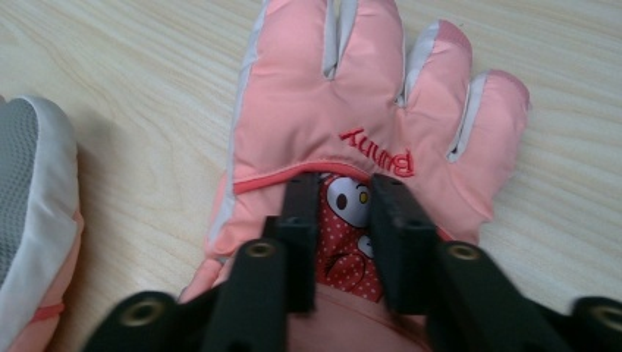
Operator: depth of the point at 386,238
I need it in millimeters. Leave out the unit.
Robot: 78
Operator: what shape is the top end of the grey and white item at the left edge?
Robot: Its top end is rounded.
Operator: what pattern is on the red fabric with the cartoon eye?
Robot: small white polka dots
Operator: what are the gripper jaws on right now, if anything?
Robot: a padded pink glove
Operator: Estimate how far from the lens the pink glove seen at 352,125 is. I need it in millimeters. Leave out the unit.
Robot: 101
